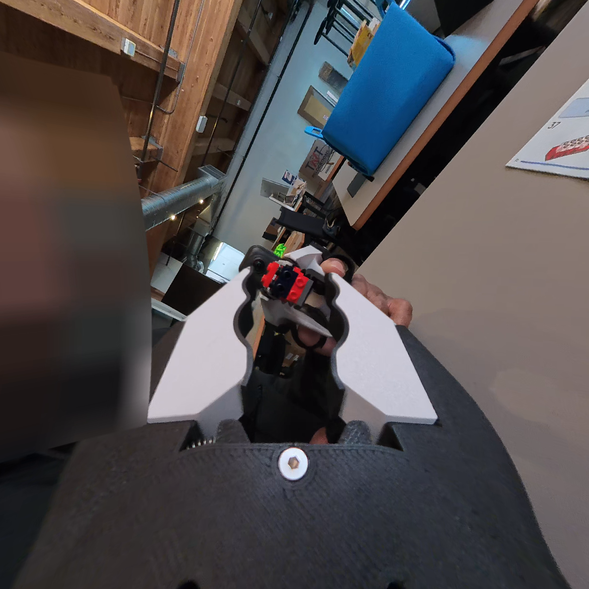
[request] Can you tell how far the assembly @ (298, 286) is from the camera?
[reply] 13.9 centimetres
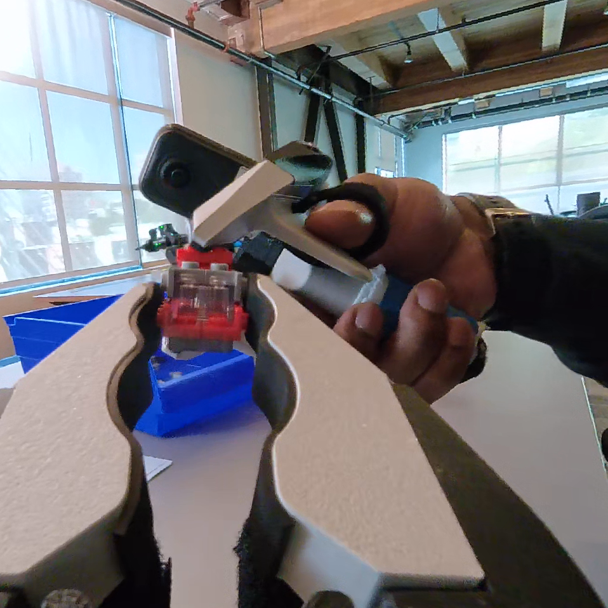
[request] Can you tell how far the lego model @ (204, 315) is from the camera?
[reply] 12.6 centimetres
